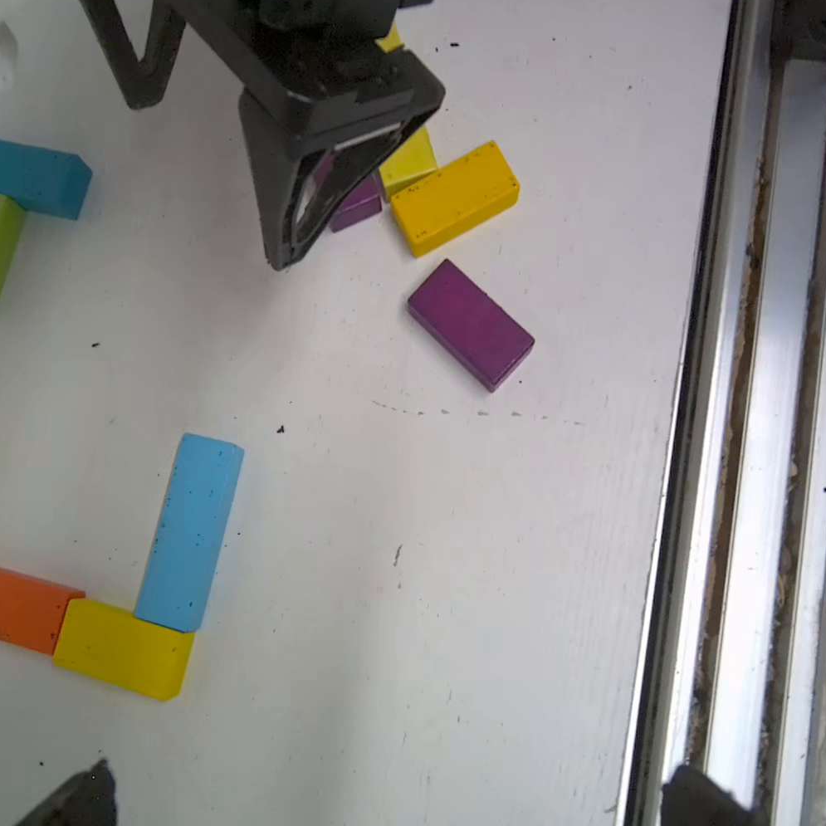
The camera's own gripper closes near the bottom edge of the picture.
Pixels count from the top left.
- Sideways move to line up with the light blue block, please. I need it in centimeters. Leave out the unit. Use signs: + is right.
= -9.5
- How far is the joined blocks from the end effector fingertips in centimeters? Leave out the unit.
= 25.6
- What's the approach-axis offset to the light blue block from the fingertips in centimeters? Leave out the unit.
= 16.7
